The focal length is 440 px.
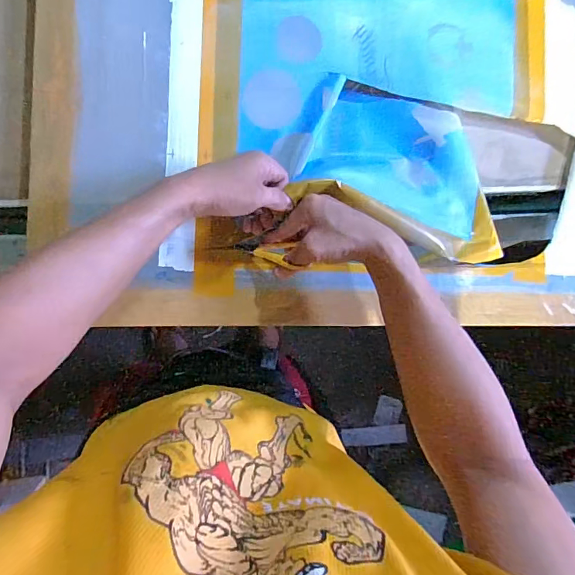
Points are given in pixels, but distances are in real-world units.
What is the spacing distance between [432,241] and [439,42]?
0.257m

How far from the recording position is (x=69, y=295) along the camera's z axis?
0.339 m

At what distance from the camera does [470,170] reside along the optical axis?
1.834 feet

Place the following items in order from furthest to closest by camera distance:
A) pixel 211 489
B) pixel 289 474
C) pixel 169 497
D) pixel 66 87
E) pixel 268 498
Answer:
1. pixel 66 87
2. pixel 289 474
3. pixel 268 498
4. pixel 211 489
5. pixel 169 497

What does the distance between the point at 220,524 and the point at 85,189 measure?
36.3 cm

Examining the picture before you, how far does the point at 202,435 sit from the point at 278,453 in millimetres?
109

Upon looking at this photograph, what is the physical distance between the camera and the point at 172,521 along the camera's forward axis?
0.813 ft

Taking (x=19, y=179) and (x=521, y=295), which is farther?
(x=521, y=295)

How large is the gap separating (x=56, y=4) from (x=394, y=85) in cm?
40.7

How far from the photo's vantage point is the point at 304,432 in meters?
0.478

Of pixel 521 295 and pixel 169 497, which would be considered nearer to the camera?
pixel 169 497

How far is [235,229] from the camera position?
0.496 metres

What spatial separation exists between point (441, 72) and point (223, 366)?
0.463 metres

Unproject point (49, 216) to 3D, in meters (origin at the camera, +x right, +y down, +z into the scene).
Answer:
(-0.258, -0.078, 0.454)

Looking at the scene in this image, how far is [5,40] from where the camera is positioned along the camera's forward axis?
0.458 meters

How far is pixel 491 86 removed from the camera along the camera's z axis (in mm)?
565

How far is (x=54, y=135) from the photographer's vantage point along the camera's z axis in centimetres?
46.3

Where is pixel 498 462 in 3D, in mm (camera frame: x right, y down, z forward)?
(174, 144, 385)

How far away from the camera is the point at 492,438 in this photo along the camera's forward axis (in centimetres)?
39.6

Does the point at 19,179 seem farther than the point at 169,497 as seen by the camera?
Yes

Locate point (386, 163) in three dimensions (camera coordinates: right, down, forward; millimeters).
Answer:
(123, -157, 544)

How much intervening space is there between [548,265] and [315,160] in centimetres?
33.4

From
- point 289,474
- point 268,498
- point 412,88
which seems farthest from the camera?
point 412,88
